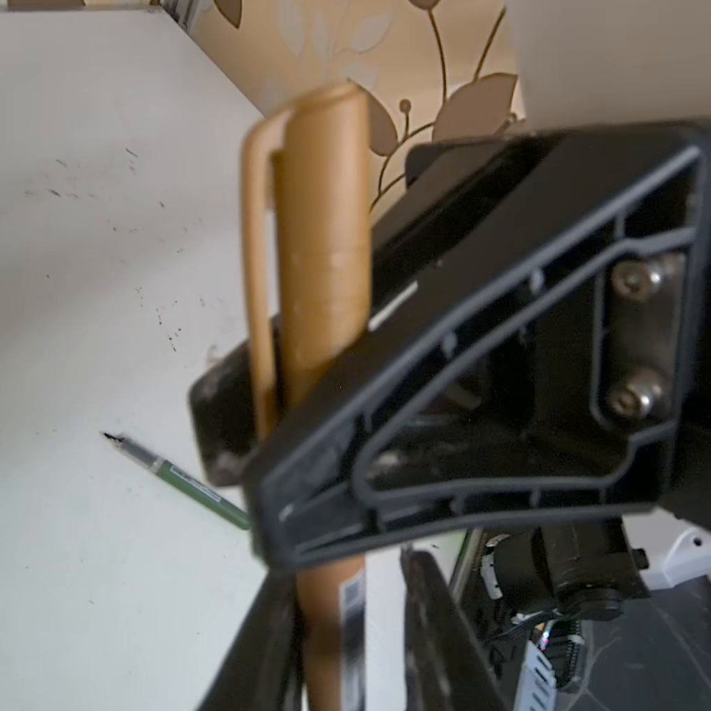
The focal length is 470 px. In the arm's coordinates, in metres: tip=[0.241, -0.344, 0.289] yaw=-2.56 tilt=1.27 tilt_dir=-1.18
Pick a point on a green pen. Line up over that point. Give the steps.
Green pen: pixel (144, 456)
Spot straight below the gripper: (352, 582)
Error right in the picture ≈ -0.017 m
Error up in the picture ≈ 0.136 m
Picture right, in the arm's axes = (cos(yaw), sin(yaw)) = (cos(-2.56), sin(-2.56)) = (-0.836, -0.549)
Picture up, in the arm's axes = (-sin(yaw), cos(yaw)) = (0.549, -0.836)
Move = error right · picture right + error up · picture up = -0.017 · (-0.836, -0.549) + 0.136 · (0.549, -0.836) = (0.089, -0.104) m
Goal = tip + move = (0.241, -0.344) + (0.089, -0.104) = (0.330, -0.448) m
Distance to move = √(0.089² + (-0.104)²) = 0.137 m
Lined up before the move (within 0.02 m)? 0.137 ≥ 0.02, so no
